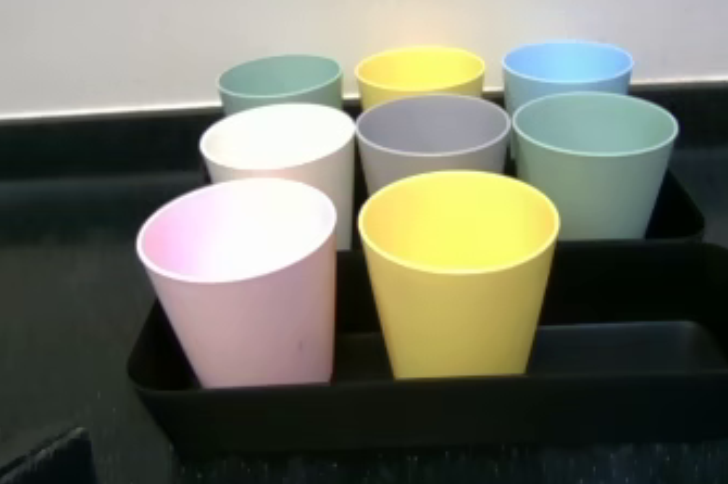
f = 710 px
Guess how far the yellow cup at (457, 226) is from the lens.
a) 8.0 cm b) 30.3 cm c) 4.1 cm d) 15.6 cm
b)

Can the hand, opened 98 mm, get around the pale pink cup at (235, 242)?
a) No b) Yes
b)

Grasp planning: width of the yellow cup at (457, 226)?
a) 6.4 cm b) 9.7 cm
a)

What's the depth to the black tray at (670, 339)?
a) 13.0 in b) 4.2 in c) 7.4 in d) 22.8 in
a)

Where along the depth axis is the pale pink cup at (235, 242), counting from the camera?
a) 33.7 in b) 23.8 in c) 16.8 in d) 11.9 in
d)

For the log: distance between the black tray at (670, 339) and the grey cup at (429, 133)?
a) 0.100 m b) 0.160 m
b)

